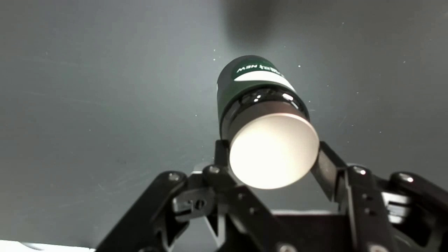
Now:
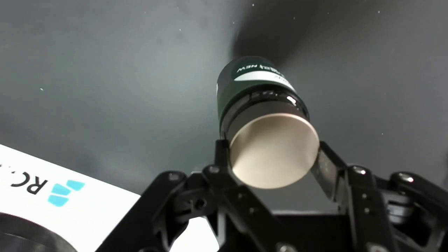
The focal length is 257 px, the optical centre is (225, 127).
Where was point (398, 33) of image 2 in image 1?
[400, 134]
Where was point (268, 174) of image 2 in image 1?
moved
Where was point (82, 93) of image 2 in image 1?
hidden
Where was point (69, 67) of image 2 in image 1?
hidden
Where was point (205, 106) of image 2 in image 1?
[288, 203]
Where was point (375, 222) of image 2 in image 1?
on the gripper
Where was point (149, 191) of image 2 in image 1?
on the gripper
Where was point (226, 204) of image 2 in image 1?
on the gripper
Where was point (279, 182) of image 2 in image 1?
moved
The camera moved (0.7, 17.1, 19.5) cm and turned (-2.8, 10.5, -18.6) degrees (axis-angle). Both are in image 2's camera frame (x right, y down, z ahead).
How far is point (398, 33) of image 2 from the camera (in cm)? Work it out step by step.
In image 1: (400, 134)
Lens distortion: small
Without the rotation = (400, 134) rotated by (2.8, -10.5, 18.6) degrees = (330, 164)
Shift in y = 164 - 33 = 131 px
Pixels from centre = 164 - 127 = 37 px
Depth = (focal length * move down - pixels from centre * move ahead) / shift = (257 * 17.1 - 37 * 19.5) / 131 = (4394.7 - 721.5) / 131 = 3673.2 / 131 = 28.0 cm
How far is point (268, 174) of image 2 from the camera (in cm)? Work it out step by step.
In image 1: it moved, so can't triangulate
Depth ≈ 16.1 cm
